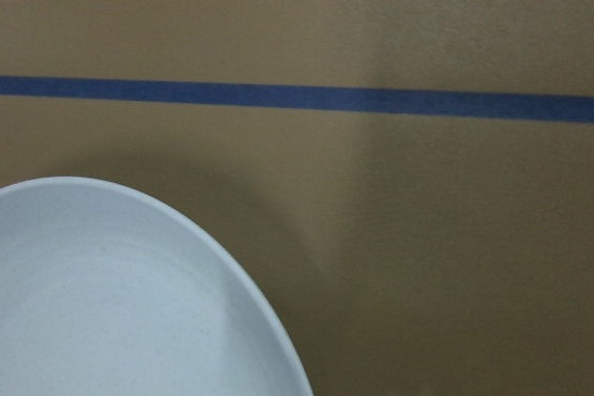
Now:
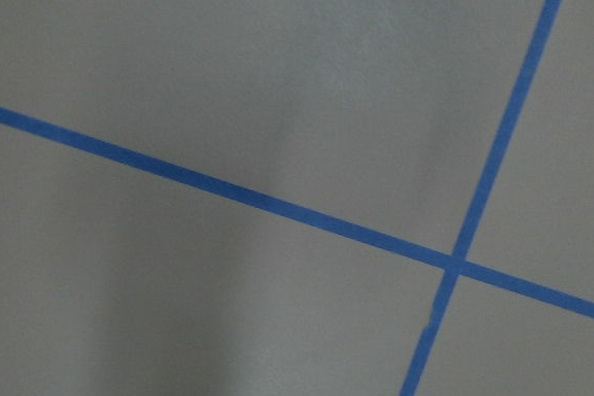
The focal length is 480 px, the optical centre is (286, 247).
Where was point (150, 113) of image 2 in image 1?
[188, 27]
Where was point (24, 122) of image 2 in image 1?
[47, 85]
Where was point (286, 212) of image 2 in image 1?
[402, 105]
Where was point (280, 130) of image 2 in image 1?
out of view
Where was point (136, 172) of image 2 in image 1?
[182, 107]
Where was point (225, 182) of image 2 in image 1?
[303, 86]
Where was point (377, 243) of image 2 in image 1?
[571, 115]
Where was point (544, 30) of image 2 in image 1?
out of view
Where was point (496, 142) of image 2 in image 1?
out of view
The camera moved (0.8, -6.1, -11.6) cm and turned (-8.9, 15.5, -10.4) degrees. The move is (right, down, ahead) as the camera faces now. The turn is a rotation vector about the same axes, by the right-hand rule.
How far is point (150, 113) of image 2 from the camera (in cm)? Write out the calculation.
Match in image 1: (188, 27)
Lens distortion: small
With the camera's turn undone = (188, 27) rotated by (8.9, -15.5, 10.4) degrees = (83, -128)
Shift in y = -128 - 113 = -241 px
Pixels from centre = -128 - 247 = -375 px
Depth = (focal length · move down - pixels from centre · move ahead) / shift = (480 · (-6.1) - (-375) · (-11.6)) / (-241) = (-2928 - 4350) / (-241) = -7278 / (-241) = 30.2 cm
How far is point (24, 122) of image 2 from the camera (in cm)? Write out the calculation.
Match in image 1: (47, 85)
Lens distortion: small
With the camera's turn undone = (47, 85) rotated by (8.9, -15.5, 10.4) degrees = (-123, -116)
Shift in y = -116 - 122 = -238 px
Pixels from centre = -116 - 247 = -363 px
Depth = (focal length · move down - pixels from centre · move ahead) / shift = (480 · (-6.1) - (-363) · (-11.6)) / (-238) = (-2928 - 4210.8) / (-238) = -7138.8 / (-238) = 30.0 cm
